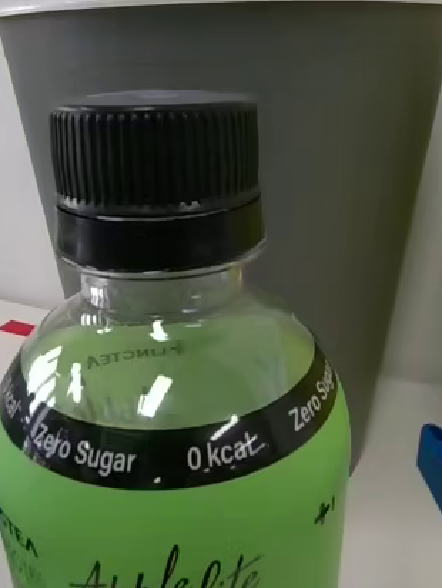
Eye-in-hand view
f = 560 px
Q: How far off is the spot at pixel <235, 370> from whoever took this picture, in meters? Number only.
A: 0.080
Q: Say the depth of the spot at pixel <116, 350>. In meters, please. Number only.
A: 0.080
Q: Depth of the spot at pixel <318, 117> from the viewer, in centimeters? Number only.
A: 17.7
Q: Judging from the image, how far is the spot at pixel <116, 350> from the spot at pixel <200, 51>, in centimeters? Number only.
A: 11.0
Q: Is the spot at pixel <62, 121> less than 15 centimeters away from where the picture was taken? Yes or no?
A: yes
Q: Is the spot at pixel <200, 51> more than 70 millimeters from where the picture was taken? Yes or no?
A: yes
